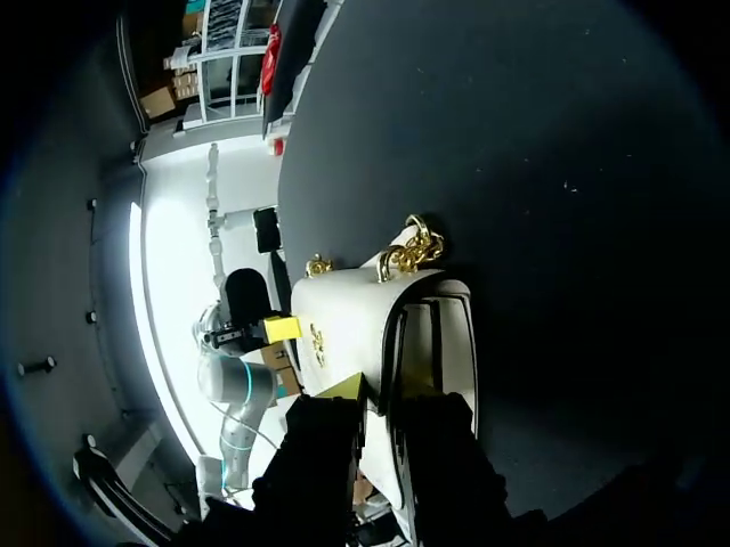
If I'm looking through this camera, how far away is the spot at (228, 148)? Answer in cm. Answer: About 256.3 cm.
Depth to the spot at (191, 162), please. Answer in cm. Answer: 220.7 cm, roughly.
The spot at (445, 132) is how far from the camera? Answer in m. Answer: 0.097 m or so.
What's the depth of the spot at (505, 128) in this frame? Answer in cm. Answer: Roughly 7.0 cm.
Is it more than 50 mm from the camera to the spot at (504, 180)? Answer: yep
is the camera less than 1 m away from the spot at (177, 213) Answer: nope
